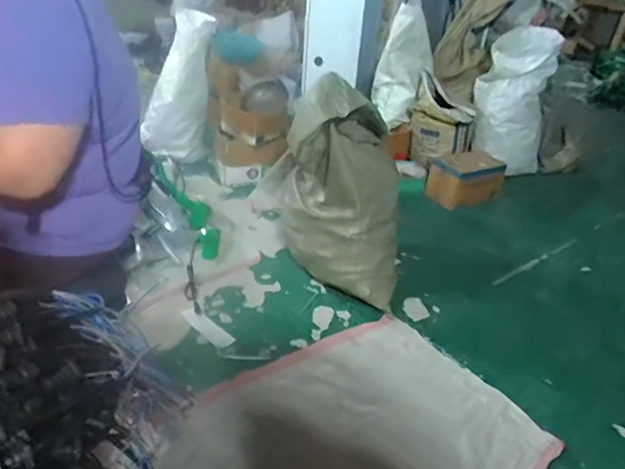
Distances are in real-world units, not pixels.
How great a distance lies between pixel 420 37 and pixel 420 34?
0.053ft

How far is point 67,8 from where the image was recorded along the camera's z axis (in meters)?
0.752

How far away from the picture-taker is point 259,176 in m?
2.503

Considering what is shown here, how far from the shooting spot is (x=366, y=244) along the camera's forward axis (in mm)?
1733

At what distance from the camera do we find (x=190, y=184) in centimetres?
244.4

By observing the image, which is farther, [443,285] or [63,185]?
[443,285]

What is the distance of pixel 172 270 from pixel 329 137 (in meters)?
0.841

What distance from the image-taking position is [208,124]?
8.637ft

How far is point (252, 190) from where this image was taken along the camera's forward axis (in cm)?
255.3

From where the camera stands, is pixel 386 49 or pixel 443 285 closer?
pixel 443 285

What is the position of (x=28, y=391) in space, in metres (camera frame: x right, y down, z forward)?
(-0.214, 0.118, 0.364)

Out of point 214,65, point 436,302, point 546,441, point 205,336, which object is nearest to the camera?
point 546,441

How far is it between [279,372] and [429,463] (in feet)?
1.618

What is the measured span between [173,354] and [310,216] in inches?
25.70

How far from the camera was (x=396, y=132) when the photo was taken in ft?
9.159

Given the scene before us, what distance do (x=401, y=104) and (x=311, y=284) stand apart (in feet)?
4.576

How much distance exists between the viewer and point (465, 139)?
110.17 inches

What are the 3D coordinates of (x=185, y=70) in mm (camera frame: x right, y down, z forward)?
(-625, -804, 2402)

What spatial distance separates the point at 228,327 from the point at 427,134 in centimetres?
170.0

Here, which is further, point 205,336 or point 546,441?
point 205,336

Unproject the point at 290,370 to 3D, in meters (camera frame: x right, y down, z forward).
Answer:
(-0.068, 0.419, 1.511)

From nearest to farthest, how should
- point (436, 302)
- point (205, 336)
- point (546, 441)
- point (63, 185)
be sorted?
point (63, 185), point (546, 441), point (205, 336), point (436, 302)

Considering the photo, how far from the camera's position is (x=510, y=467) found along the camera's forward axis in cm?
134.1
